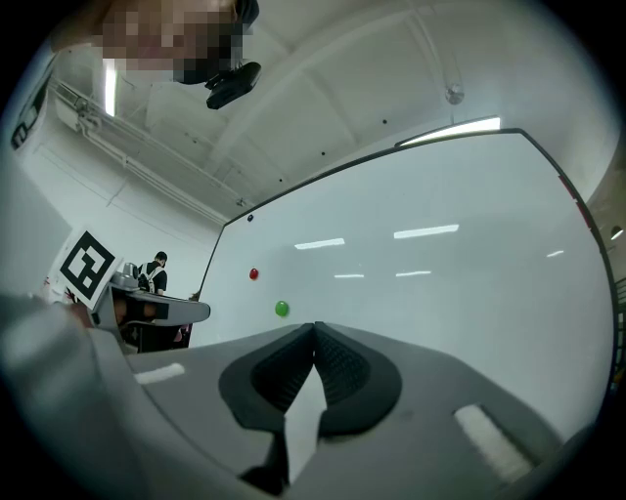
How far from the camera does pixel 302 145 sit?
7.017 ft

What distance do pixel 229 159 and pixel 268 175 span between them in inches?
32.60

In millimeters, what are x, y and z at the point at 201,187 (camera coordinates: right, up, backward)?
(-2201, 1199, -2401)

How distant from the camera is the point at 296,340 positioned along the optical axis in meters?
0.081

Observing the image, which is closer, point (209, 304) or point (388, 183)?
point (388, 183)

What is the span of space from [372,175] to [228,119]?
2778 millimetres

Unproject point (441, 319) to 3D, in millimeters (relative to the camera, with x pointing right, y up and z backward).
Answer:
(156, -88, -135)

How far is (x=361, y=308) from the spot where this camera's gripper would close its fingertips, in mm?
124

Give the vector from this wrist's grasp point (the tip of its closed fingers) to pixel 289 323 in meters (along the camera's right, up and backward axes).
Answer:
(-0.038, -0.087, -0.146)

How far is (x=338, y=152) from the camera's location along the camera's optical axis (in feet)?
7.083

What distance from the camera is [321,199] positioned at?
355mm

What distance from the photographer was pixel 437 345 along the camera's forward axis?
0.125 m

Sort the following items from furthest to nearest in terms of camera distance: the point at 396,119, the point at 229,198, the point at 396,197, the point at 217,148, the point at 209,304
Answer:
the point at 229,198, the point at 217,148, the point at 396,119, the point at 209,304, the point at 396,197

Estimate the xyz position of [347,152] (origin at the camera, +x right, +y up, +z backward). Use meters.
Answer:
(0.559, 1.542, -2.133)

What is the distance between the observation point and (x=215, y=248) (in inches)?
25.79

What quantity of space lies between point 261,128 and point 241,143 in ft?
1.595

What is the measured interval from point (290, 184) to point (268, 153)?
736mm

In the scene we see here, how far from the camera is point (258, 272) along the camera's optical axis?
1.203 ft

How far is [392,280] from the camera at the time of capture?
0.627ft

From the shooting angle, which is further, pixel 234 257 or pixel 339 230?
pixel 234 257

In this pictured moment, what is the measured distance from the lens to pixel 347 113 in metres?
1.612

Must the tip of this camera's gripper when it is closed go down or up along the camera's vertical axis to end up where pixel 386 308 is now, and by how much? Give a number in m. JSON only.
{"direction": "down", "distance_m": 0.029}

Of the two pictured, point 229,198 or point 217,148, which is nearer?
point 217,148

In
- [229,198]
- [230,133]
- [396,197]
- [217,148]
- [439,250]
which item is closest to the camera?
[439,250]

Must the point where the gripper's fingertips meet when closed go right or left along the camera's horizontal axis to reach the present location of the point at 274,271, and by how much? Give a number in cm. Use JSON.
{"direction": "left", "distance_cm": 8.3}

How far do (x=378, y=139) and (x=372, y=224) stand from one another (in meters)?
2.399

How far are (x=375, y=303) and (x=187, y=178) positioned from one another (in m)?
3.503
